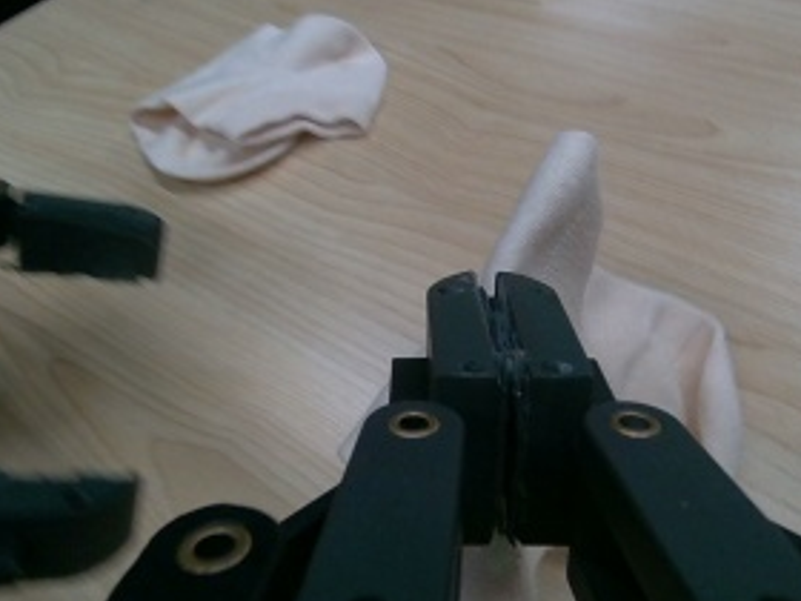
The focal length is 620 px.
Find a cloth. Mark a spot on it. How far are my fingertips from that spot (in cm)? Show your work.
Where the fingertips would meet: pixel (485, 327), depth ≈ 11.2 cm
Cloth: pixel (287, 87), depth ≈ 28.3 cm
Ahead = object depth - fingertip depth = 28.3 - 11.2 = 17.1 cm
Right of the fingertips ≈ -7.7 cm
Down from the fingertips ≈ -9.9 cm
Straight-line distance = sqrt(ahead^2 + right^2 + down^2) = sqrt(17.1^2 + (-7.7)^2 + (-9.9)^2) = 21.2 cm
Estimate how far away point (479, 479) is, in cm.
7.9
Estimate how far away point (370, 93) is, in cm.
29.3
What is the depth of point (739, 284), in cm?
20.7
